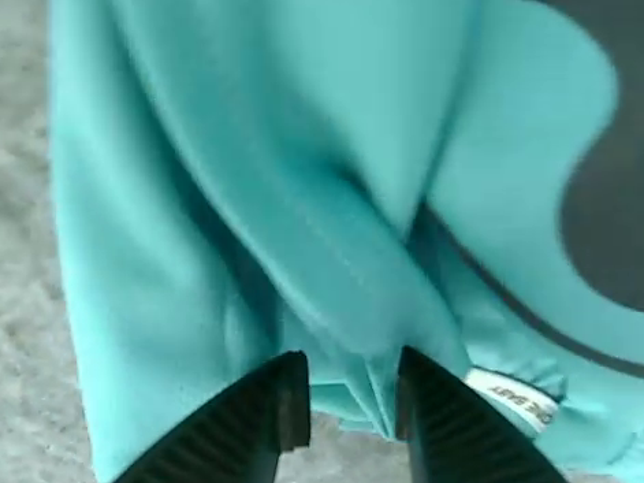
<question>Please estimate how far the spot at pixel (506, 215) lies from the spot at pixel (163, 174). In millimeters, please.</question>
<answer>Somewhere around 70 millimeters.</answer>
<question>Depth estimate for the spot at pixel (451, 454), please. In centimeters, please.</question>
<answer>I'd say 9.4 centimeters.</answer>
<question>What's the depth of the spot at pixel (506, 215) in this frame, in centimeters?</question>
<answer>12.9 centimeters from the camera.</answer>
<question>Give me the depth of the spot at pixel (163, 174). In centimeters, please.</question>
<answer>About 12.0 centimeters.</answer>
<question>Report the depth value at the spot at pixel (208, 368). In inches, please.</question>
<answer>Somewhere near 5.4 inches.</answer>
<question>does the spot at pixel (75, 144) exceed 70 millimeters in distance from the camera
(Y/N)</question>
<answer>Y</answer>
